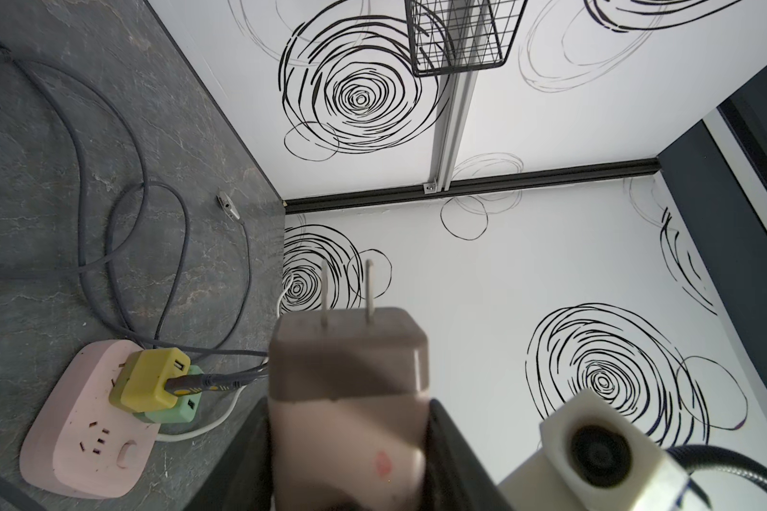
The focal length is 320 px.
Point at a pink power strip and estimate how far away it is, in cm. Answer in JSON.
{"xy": [86, 446], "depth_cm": 23.2}
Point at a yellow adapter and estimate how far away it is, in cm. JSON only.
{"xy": [138, 394], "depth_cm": 24.7}
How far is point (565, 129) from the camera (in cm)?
68.3
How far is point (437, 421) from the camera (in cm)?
8.2
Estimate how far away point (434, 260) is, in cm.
80.0
